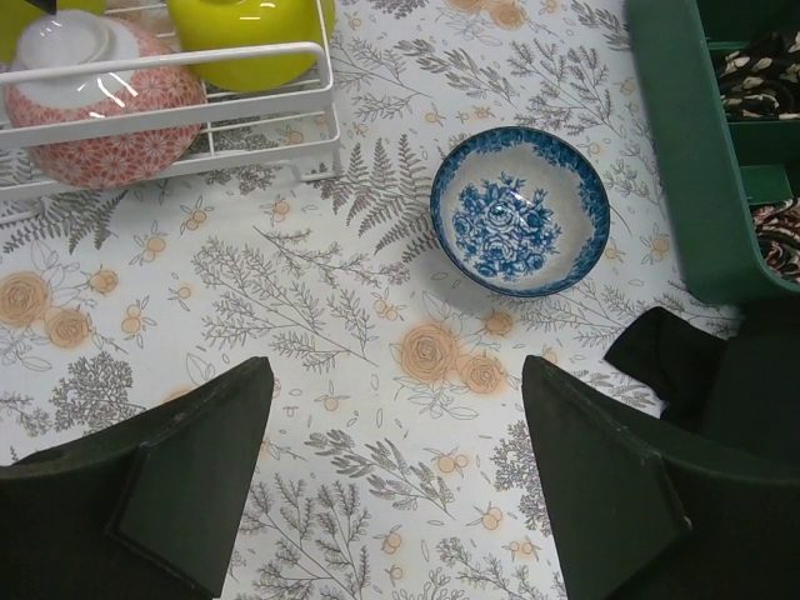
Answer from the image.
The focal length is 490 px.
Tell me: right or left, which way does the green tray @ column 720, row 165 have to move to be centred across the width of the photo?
left
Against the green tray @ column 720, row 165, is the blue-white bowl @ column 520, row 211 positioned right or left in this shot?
left
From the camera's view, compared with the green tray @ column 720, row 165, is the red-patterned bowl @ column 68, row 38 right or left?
left
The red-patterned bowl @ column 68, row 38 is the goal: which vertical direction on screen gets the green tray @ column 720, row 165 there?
up
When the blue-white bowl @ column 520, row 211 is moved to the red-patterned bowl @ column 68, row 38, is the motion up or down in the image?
up
